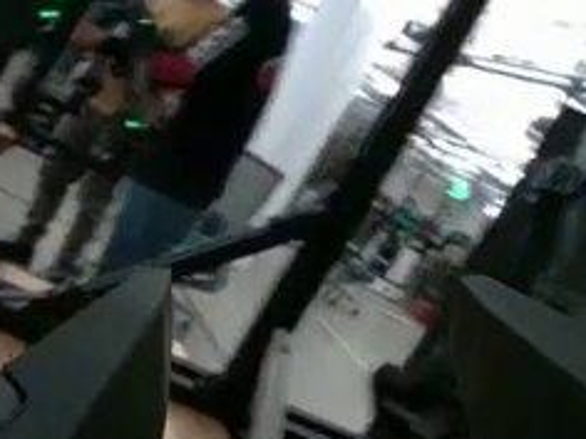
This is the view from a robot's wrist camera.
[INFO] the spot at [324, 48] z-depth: 4276 millimeters
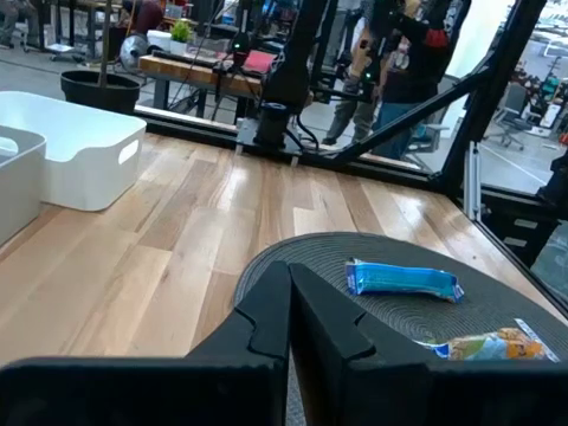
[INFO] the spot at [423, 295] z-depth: 426 millimeters
